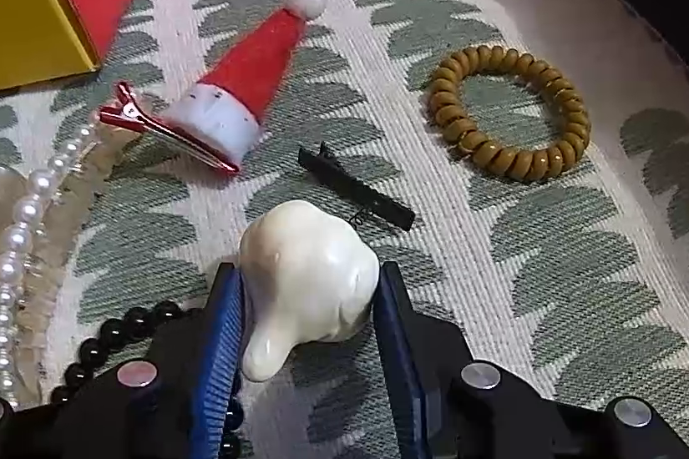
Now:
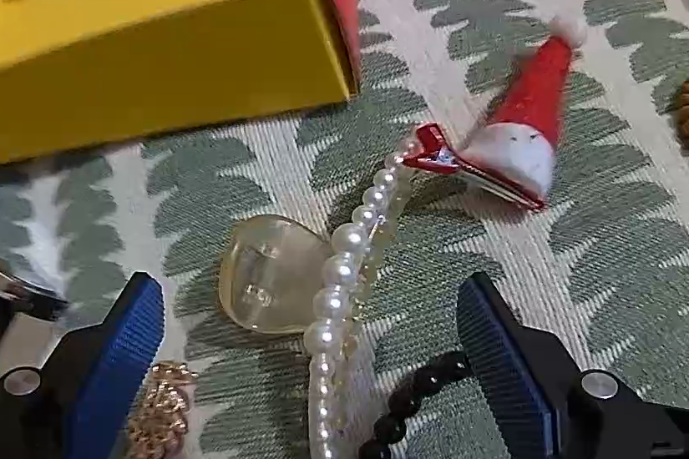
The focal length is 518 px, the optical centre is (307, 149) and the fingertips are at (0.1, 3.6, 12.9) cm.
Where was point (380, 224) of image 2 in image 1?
[71, 173]
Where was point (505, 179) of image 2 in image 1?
[193, 138]
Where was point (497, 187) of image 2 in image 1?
[188, 147]
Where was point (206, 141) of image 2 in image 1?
out of view
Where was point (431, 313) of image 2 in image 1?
[128, 270]
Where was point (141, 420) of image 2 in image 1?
out of view
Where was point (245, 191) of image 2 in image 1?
[4, 151]
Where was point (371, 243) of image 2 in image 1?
[59, 189]
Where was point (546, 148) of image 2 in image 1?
[238, 111]
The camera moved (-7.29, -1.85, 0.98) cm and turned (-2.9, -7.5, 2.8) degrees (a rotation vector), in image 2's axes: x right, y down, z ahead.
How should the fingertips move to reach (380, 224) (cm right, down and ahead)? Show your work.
In image 1: (71, 173)
Lens distortion: too large to triangulate
Depth by eye: about 14.6 cm
Right of the camera = (x - centre x) * depth / focal length = (380 - 307) * 14.6 / 518 = 2.1 cm
Down from the camera = (y - centre y) * depth / focal length = (224 - 149) * 14.6 / 518 = 2.1 cm
From the fingertips = (right, down, depth) - fingertips = (2.1, 2.1, 14.6) - (0.1, 3.6, 12.9) = (2.0, -1.5, 1.7) cm
Is that point where the fingertips would close? no
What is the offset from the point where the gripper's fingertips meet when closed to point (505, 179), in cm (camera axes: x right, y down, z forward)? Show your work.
In image 1: (193, 138)
Lens distortion: small
Corrected for the turn = (193, 138) rotated by (2.9, 7.5, -2.8) degrees = (261, 116)
Parallax in x = 261 - 505 = -244 px
Pixels from centre = 261 - 307 = -46 px
Depth = (focal length * move right - pixels from centre * move ahead) / parallax = (518 * (-7.29) - (-46) * 0.98) / (-244) = (-3776.22 - (-45.08)) / (-244) = -3731.14 / (-244) = 15.3 cm
Right of the camera: about 6.2 cm
Down from the camera: about 0.9 cm
From the fingertips = (right, down, depth) - fingertips = (6.2, 0.9, 15.3) - (0.1, 3.6, 12.9) = (6.1, -2.7, 2.4) cm
Is that point where the fingertips would close? no
